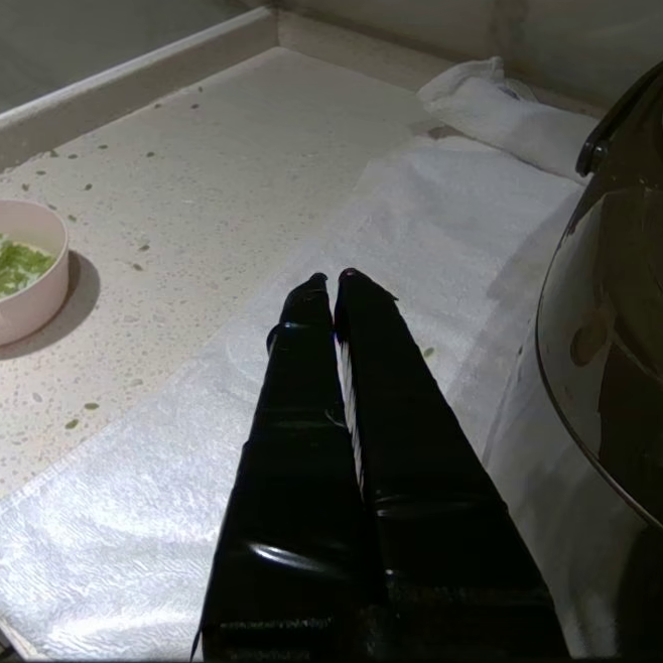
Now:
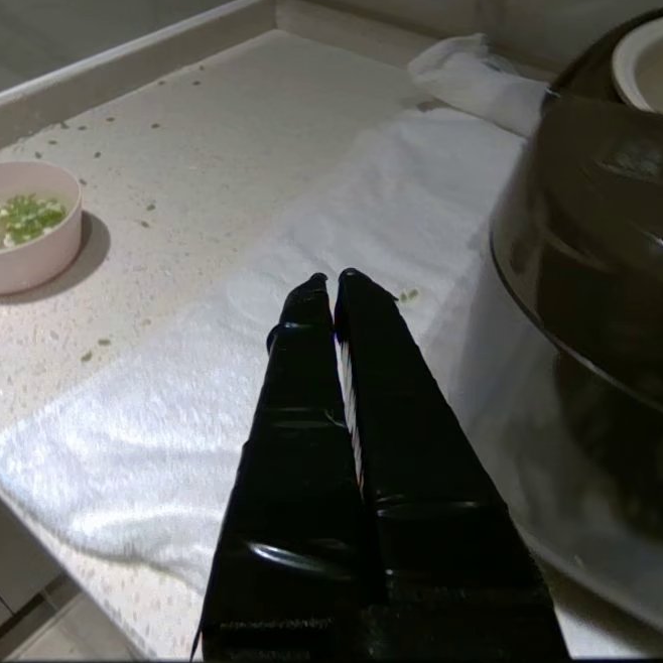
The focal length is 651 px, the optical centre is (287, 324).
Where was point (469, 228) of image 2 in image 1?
[488, 273]
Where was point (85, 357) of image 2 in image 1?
[70, 423]
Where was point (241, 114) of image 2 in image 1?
[241, 141]
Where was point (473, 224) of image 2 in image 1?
[492, 269]
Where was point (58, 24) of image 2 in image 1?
[47, 47]
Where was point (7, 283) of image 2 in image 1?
out of view
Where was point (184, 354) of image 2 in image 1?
[179, 422]
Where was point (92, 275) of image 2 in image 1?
[79, 326]
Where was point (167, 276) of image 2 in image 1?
[161, 328]
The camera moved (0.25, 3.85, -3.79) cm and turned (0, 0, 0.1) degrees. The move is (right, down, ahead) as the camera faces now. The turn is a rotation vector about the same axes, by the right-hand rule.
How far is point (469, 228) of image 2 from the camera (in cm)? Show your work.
Same point in image 1: (488, 273)
Lens distortion: small
With the camera's turn undone = (488, 273) rotated by (0, 0, -0.1) degrees = (488, 273)
Disparity in y = 273 - 228 = 45 px
Pixels from centre = 273 - 324 = -51 px
Depth = (focal length * move down - pixels from centre * move ahead) / disparity = (651 * 3.85 - (-51) * (-3.79)) / 45 = (2506.35 - 193.29) / 45 = 2313.06 / 45 = 51.4 cm
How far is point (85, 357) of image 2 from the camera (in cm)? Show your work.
Same point in image 1: (70, 423)
Lens distortion: small
With the camera's turn undone = (70, 423) rotated by (0, 0, -0.1) degrees = (70, 423)
Disparity in y = 423 - 357 = 66 px
Pixels from centre = 423 - 324 = 99 px
Depth = (focal length * move down - pixels from centre * move ahead) / disparity = (651 * 3.85 - 99 * (-3.79)) / 66 = (2506.35 - (-375.21)) / 66 = 2881.56 / 66 = 43.7 cm
